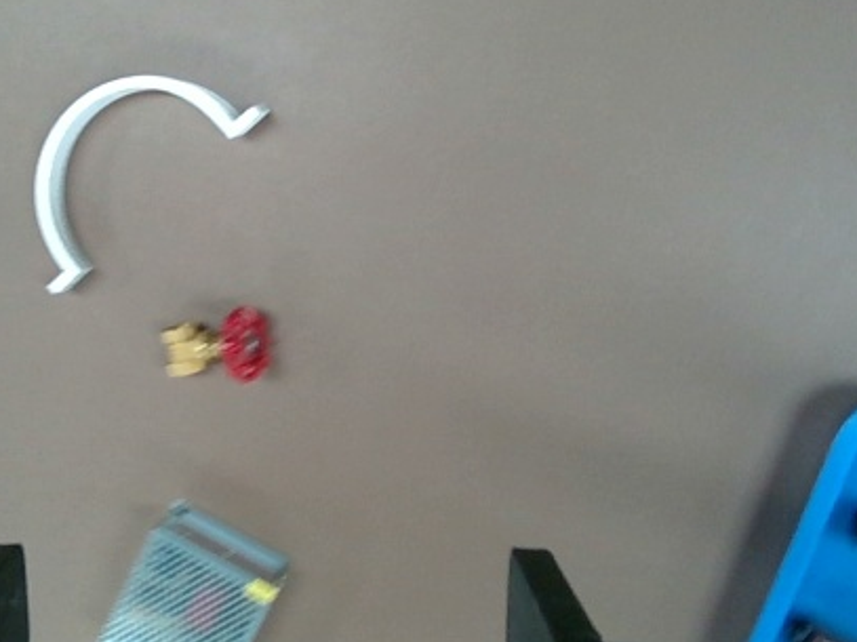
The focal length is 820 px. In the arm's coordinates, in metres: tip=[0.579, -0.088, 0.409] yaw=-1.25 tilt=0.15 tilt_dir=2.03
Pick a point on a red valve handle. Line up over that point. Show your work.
Red valve handle: pixel (243, 339)
Where the gripper would land: (389, 309)
Error right in the image ≈ -0.097 m
Error up in the image ≈ -0.016 m
Image right, in the arm's axes = (cos(yaw), sin(yaw)) = (cos(-1.25), sin(-1.25)) = (0.315, -0.949)
Image up, in the arm's axes = (-sin(yaw), cos(yaw)) = (0.949, 0.315)
Move = error right · image right + error up · image up = -0.097 · (0.315, -0.949) + (-0.016) · (0.949, 0.315) = (-0.046, 0.087) m
Goal = tip + move = (0.579, -0.088) + (-0.046, 0.087) = (0.533, -0.001) m
Length of the move = √((-0.046)² + 0.087²) = 0.098 m
Already lined up (within 0.02 m)? 0.098 ≥ 0.02, so no
